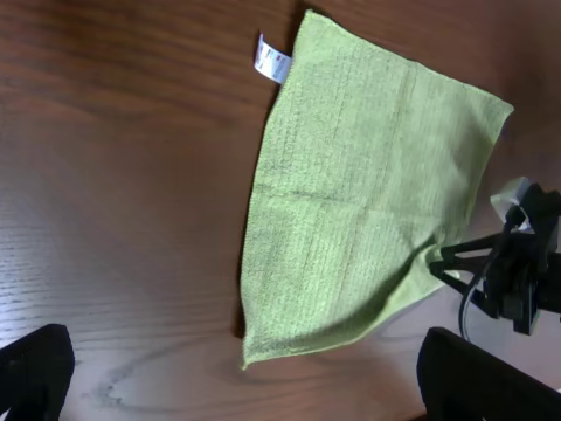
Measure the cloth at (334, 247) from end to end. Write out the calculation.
Real size ≈ 31.6 cm
Edges: (293, 354), (409, 60)
Size in pixels = √((409 − 293)² + (354 − 60)²) = 316 px
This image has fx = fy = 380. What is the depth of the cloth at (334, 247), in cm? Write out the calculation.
Depth = focal length × real size / size in pixels = 380 × 31.6 / 316 = 38.0 cm
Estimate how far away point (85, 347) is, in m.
0.289
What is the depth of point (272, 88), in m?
0.312
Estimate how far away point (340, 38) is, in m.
0.329
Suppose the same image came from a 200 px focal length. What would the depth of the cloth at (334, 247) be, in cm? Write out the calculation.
Depth = focal length × real size / size in pixels = 200 × 31.6 / 316 = 20.0 cm
